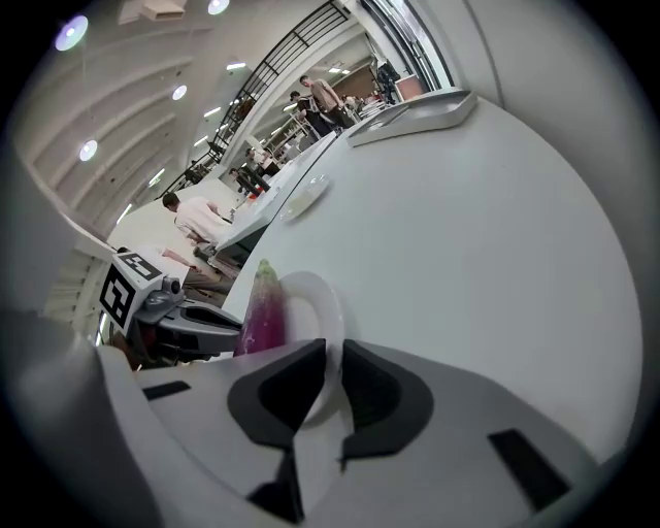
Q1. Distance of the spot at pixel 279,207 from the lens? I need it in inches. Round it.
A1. 18 inches

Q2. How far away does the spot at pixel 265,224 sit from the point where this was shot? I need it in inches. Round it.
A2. 18 inches

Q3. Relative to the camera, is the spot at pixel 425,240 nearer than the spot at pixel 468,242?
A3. No

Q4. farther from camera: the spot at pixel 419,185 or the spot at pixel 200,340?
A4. The spot at pixel 419,185

